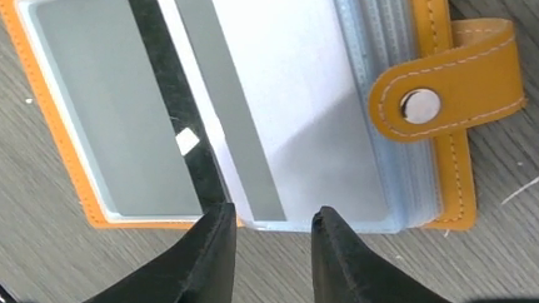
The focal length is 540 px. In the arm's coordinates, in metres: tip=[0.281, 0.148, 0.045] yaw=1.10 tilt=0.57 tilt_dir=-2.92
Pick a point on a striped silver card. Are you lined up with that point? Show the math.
Striped silver card: at (295, 58)
Where the gripper would land: (298, 180)
Offset right in the picture ≈ 0.000 m
Offset up in the picture ≈ 0.039 m
Picture right, in the arm's axes = (cos(yaw), sin(yaw)) = (cos(1.10), sin(1.10)) = (0.454, 0.891)
Picture up, in the arm's axes = (-sin(yaw), cos(yaw)) = (-0.891, 0.454)
Move = offset right × picture right + offset up × picture up = 0.000 × (0.454, 0.891) + 0.039 × (-0.891, 0.454) = (-0.035, 0.018) m
Goal = tip + move = (0.281, 0.148) + (-0.035, 0.018) = (0.246, 0.166) m
Distance to move = √((-0.035)² + 0.018²) = 0.039 m
Lined up (within 0.02 m)? 0.039 ≥ 0.02, so no
